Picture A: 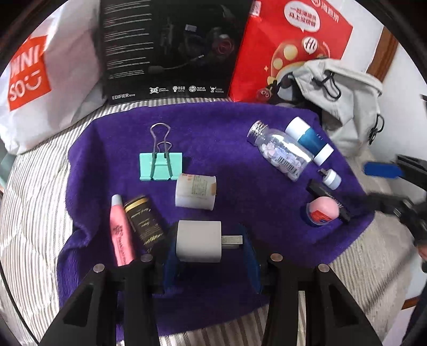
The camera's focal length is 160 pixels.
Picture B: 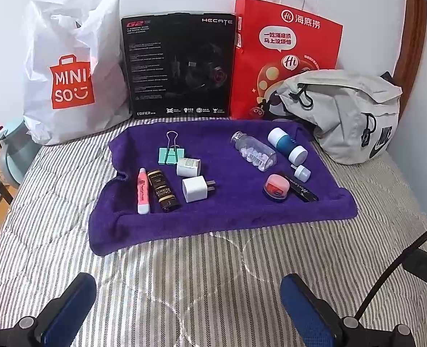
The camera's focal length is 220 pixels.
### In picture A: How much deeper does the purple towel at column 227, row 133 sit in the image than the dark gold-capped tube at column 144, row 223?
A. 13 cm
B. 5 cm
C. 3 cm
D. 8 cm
D. 8 cm

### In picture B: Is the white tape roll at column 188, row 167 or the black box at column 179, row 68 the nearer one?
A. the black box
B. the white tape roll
B. the white tape roll

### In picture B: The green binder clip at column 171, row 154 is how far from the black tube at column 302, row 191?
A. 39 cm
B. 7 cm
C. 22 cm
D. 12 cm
C. 22 cm

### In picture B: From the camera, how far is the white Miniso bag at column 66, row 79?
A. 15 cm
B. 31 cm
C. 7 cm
B. 31 cm

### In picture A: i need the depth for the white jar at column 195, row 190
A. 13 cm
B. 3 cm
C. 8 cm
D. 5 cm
A. 13 cm

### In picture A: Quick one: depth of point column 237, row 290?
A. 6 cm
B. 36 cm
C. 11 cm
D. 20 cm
C. 11 cm

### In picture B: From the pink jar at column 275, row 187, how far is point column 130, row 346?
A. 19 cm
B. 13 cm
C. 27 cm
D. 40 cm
C. 27 cm

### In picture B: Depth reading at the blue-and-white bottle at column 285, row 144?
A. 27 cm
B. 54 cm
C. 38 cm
C. 38 cm

